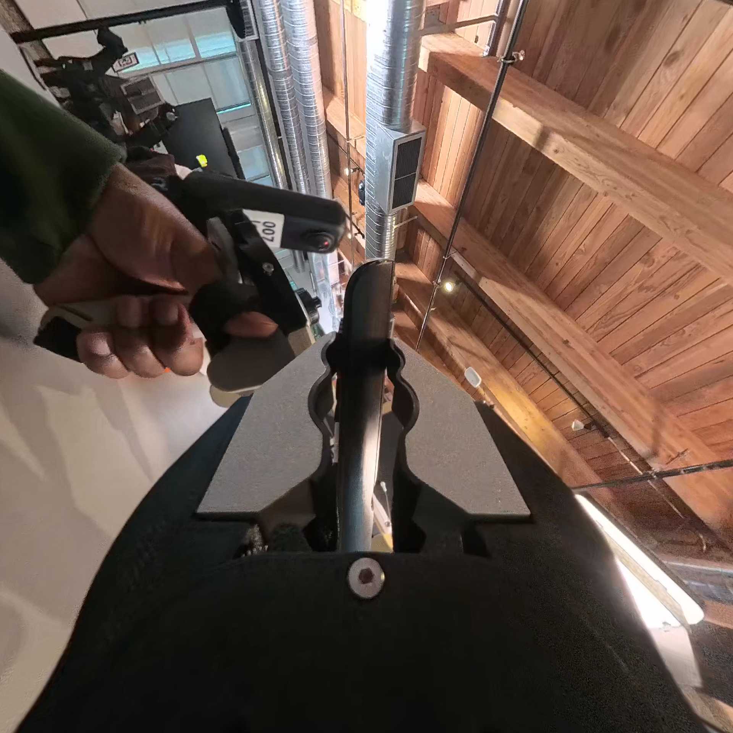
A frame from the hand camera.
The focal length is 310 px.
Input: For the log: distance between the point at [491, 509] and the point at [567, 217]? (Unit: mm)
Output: They're about 3071 mm apart.
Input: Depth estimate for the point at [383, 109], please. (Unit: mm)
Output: Maybe 2457 mm.
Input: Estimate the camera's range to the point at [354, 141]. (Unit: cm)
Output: About 413.1 cm from the camera.
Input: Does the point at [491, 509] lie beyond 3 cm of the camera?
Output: yes
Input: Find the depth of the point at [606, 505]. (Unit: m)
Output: It's 3.202 m away.
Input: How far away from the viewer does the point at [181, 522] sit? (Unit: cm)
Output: Around 6.2 cm.
